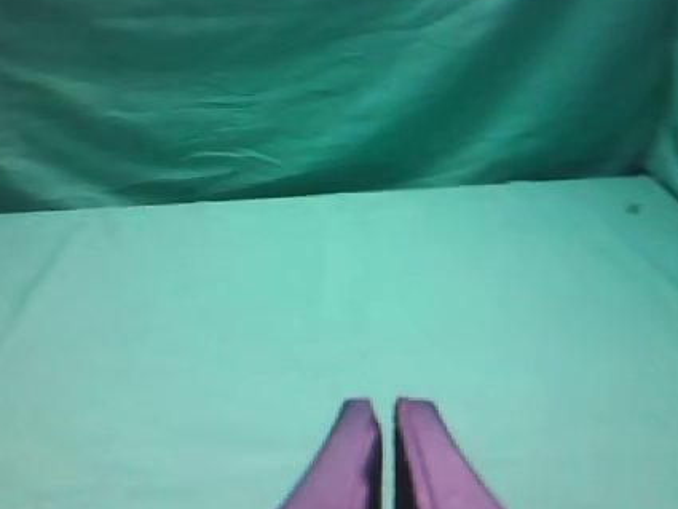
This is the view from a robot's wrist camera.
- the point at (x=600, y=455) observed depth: 42.6 centimeters
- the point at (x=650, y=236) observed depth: 60.8 centimeters
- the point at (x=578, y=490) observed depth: 40.8 centimeters
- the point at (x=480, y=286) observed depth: 57.4 centimeters
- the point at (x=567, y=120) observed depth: 70.2 centimeters
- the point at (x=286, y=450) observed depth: 45.7 centimeters
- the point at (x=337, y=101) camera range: 71.2 centimeters
